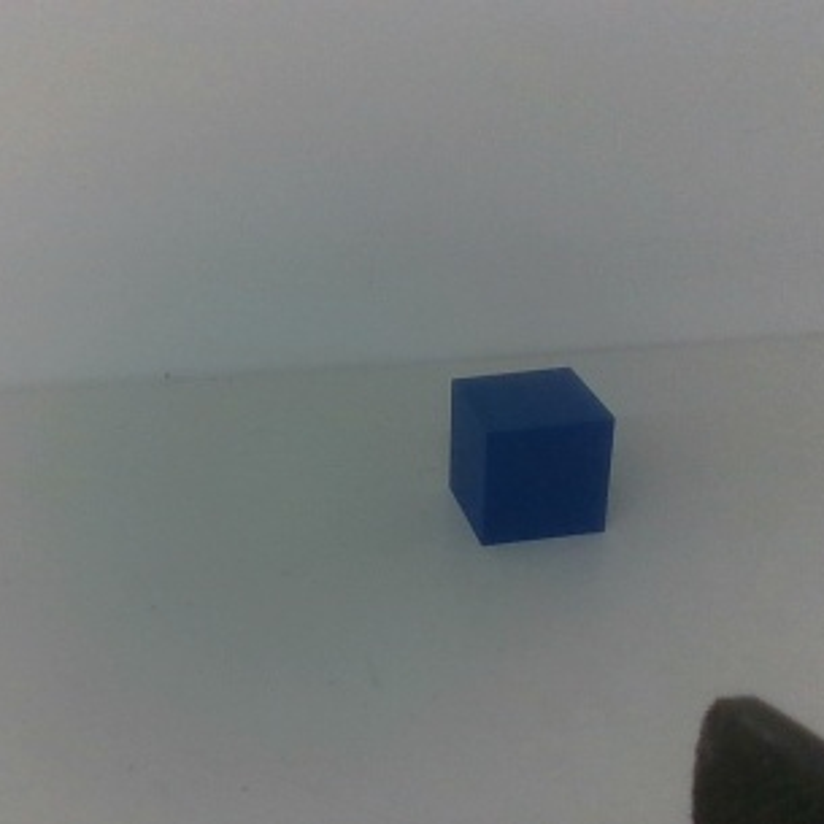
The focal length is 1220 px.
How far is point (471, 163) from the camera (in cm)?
58.3
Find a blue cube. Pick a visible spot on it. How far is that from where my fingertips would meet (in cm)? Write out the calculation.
Where the fingertips would meet: at (320, 806), depth ≈ 11.9 cm
Blue cube: at (525, 452), depth ≈ 45.6 cm
Ahead = object depth − fingertip depth = 45.6 − 11.9 = 33.7 cm
Right of the fingertips ≈ 8.7 cm
Down from the fingertips ≈ -4.4 cm
Straight-line distance = √(ahead² + right² + down²) = √(33.7² + 8.7² + (-4.4)²) = 35.1 cm
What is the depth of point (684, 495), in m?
0.50
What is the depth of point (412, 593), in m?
0.45
